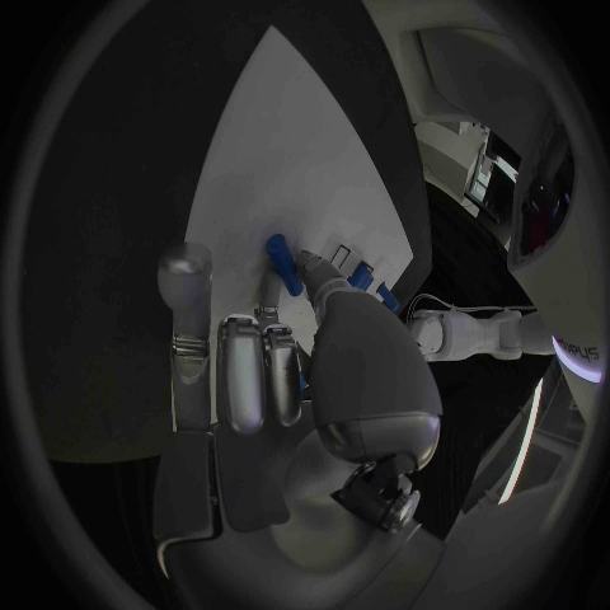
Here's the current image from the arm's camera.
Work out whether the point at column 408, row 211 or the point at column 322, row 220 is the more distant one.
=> The point at column 408, row 211 is further.
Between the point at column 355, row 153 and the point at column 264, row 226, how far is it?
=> It's about 3.3 inches.
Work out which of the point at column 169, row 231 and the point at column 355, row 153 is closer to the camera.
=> Pretty sure it's the point at column 169, row 231.
